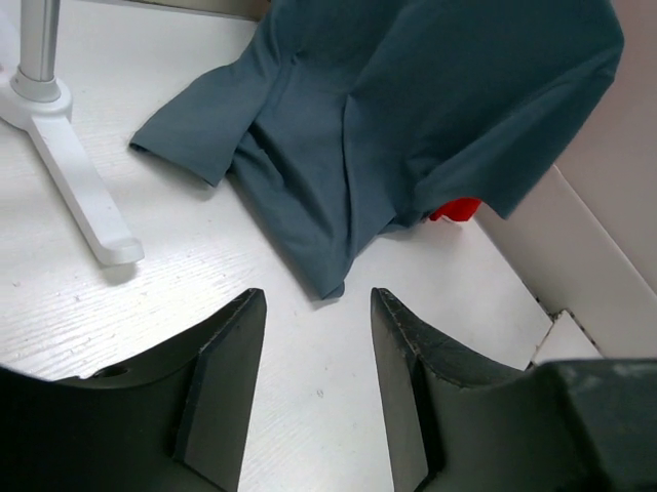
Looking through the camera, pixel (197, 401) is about 3.1 inches away.
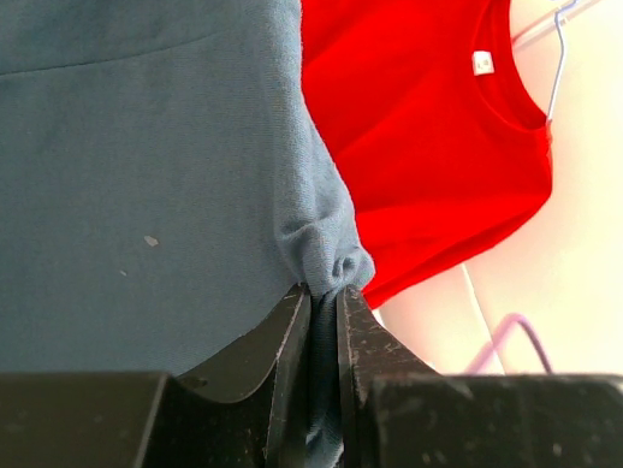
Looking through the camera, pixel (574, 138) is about 25.6 inches away.
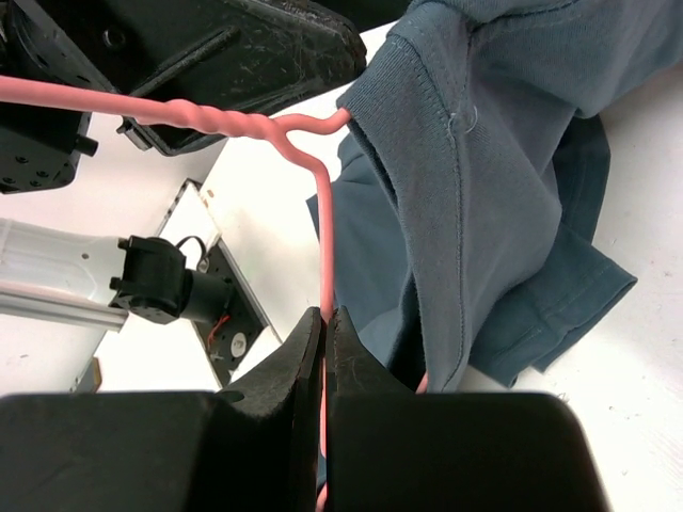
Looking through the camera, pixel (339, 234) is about 15.0 inches away.
